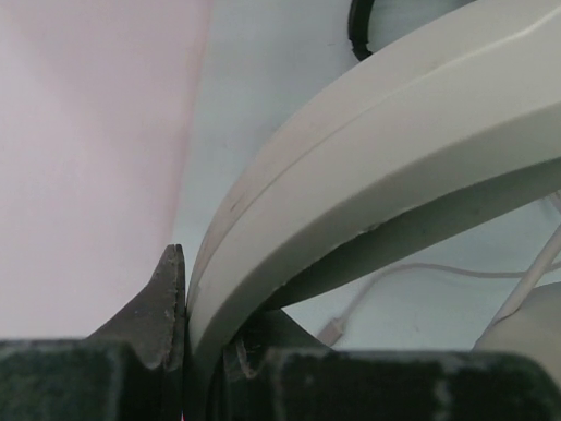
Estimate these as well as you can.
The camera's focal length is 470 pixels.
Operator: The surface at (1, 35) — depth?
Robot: about 483 millimeters
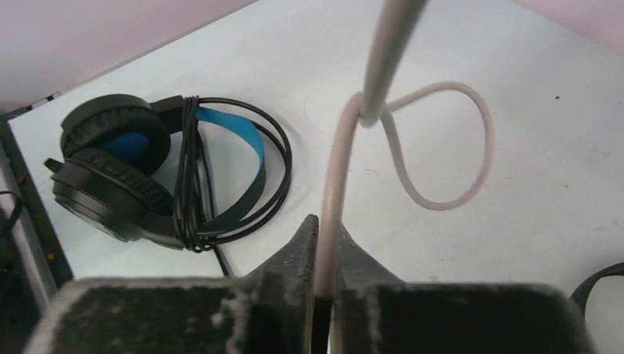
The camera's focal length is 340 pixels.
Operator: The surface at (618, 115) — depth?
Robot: about 404 millimeters
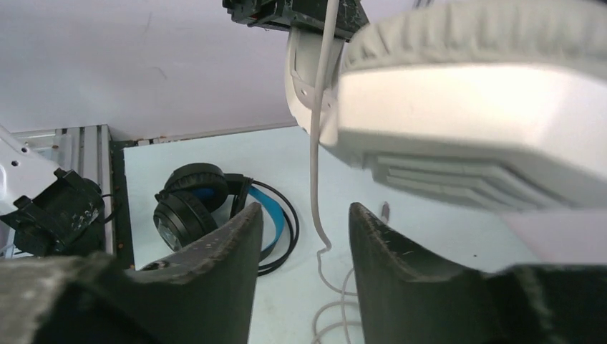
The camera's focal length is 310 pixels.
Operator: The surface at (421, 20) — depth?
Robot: about 92 millimeters
